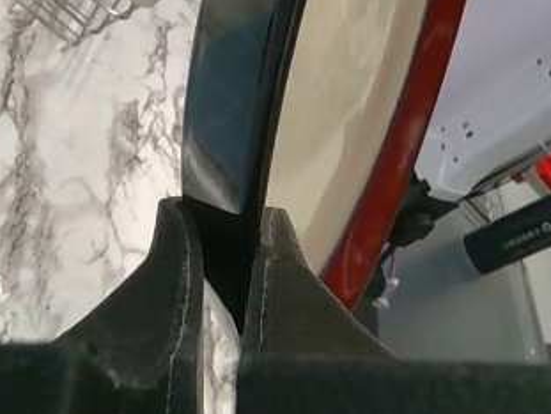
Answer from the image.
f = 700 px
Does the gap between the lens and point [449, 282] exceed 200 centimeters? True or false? False
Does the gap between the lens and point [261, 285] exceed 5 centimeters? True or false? True
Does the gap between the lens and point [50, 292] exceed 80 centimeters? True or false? False
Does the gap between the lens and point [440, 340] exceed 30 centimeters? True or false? True
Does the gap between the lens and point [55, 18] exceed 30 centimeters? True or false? True
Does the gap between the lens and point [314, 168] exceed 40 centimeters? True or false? False
